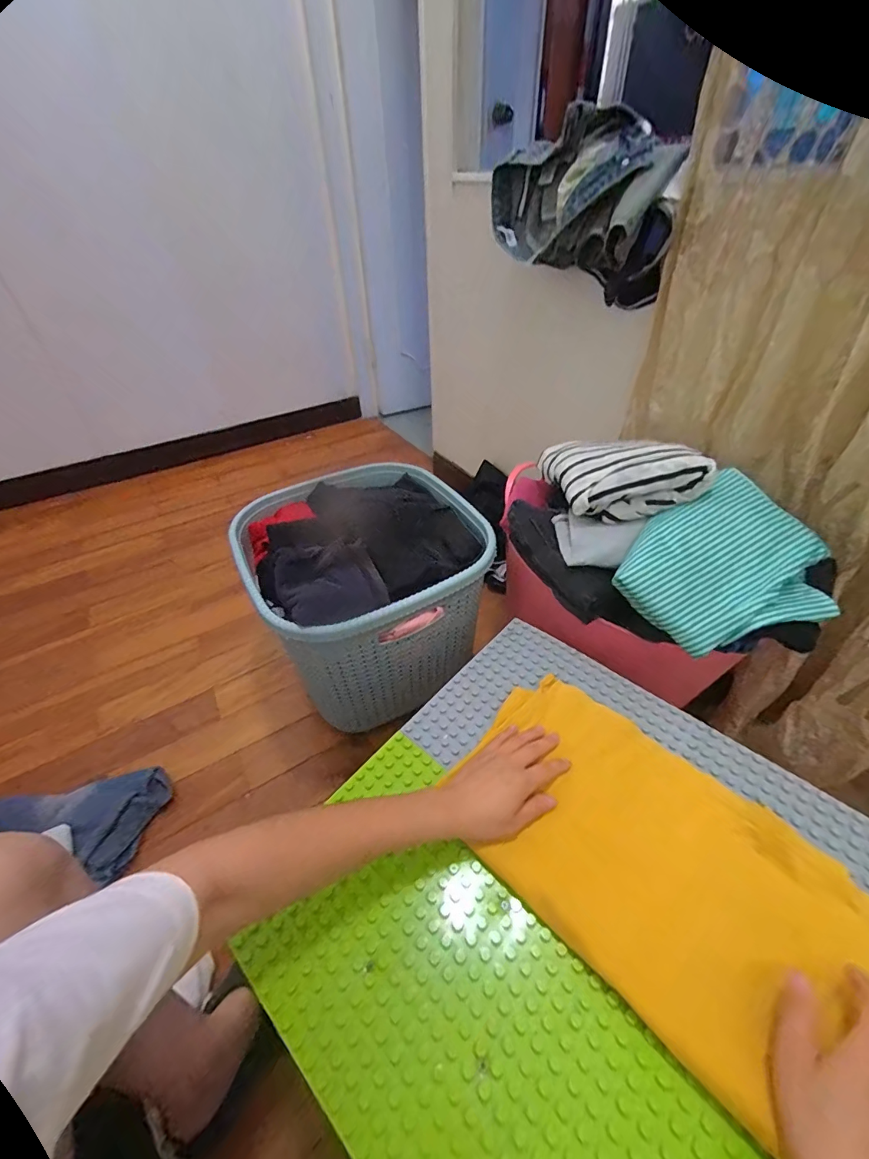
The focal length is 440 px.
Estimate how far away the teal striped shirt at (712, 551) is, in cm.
55.9
